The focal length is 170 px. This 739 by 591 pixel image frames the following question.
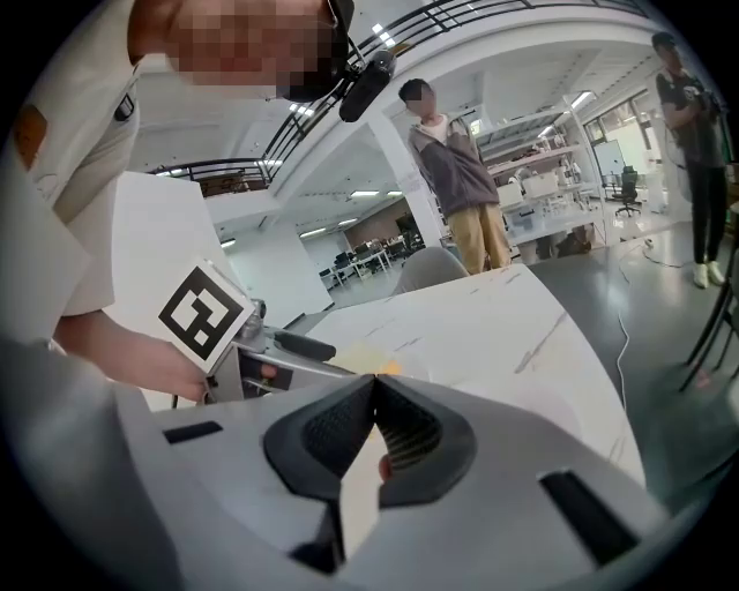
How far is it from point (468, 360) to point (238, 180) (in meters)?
4.534

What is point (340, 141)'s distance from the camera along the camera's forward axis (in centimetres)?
186.0

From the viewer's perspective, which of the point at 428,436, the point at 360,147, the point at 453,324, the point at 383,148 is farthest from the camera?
the point at 360,147

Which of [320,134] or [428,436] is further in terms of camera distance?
[320,134]

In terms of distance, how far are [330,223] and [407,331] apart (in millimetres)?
5271

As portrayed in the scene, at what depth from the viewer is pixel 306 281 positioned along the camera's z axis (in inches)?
179.37

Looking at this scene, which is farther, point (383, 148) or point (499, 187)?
point (383, 148)

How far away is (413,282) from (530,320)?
62.6 centimetres

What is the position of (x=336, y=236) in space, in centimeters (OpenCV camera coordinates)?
(-125.0, -181.7, 545.2)

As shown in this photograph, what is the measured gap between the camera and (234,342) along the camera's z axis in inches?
4.39

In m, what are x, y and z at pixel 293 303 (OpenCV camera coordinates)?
(-2.083, 0.286, 4.233)

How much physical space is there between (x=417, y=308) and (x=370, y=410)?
1.148 ft

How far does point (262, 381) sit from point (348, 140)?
272.1cm

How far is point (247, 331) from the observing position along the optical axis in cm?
13.1

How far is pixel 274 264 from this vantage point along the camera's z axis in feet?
13.124

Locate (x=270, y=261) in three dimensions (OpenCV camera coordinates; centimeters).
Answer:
(-260.6, -76.1, 395.1)

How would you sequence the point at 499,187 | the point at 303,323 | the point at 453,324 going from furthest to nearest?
the point at 303,323, the point at 499,187, the point at 453,324

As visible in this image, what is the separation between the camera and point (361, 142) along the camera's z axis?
2.243 m

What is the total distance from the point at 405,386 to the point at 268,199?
12.806 ft

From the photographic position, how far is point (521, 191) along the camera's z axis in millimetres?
1360

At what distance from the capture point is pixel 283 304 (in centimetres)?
403.7

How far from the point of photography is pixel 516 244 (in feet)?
5.552

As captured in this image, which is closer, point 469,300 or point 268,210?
point 469,300
